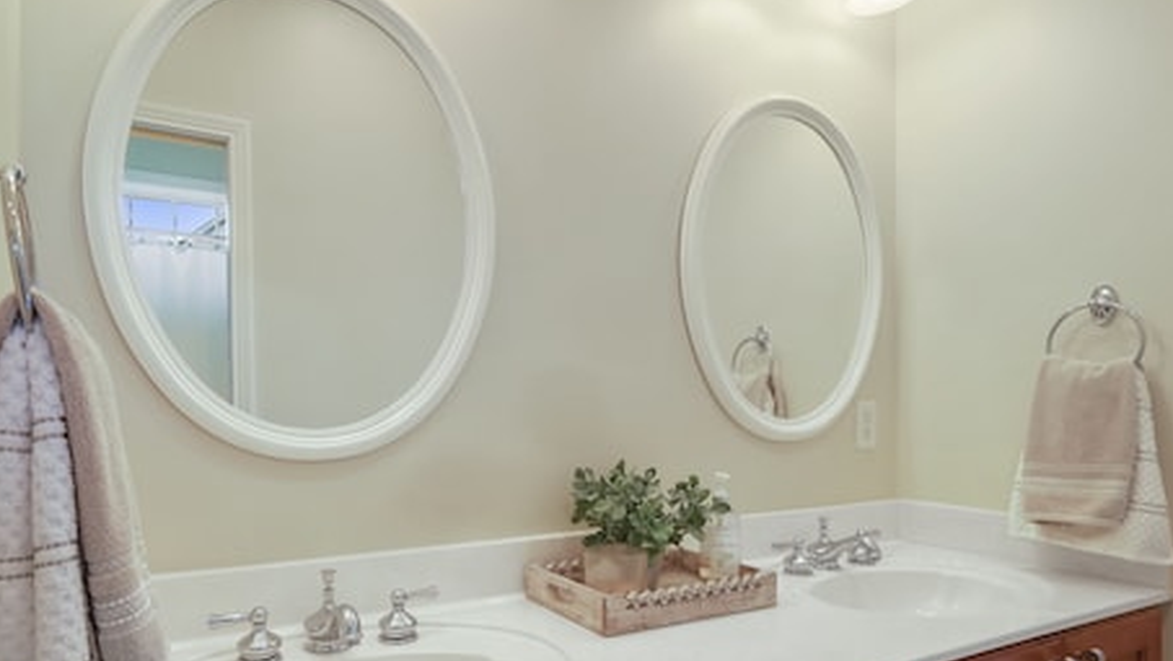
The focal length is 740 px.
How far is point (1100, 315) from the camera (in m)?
1.463
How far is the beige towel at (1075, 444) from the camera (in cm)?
142.8
